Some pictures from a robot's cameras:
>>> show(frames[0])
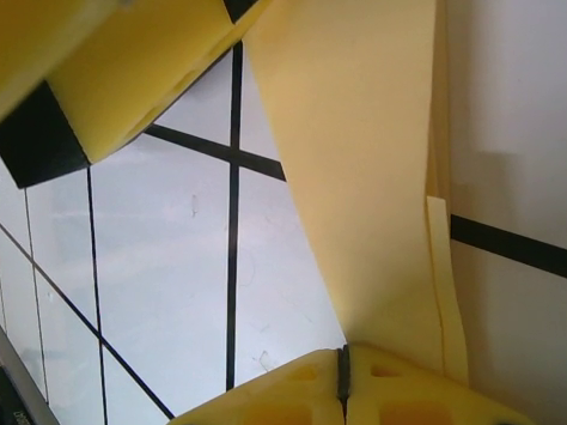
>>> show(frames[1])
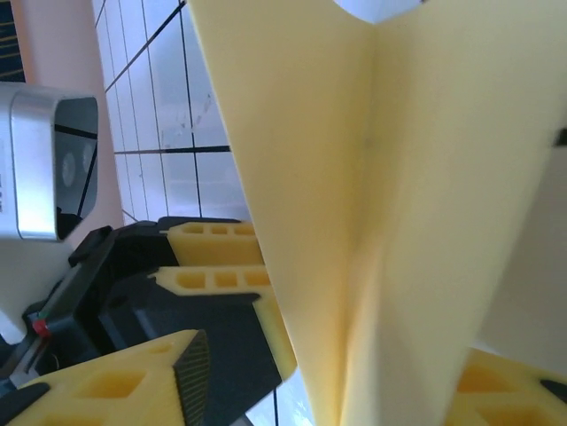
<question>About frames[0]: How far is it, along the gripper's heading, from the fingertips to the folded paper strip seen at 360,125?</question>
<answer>about 1.2 centimetres</answer>
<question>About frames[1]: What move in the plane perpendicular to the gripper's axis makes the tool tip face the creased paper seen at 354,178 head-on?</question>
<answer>right: 2.3 centimetres, up: 2.9 centimetres</answer>
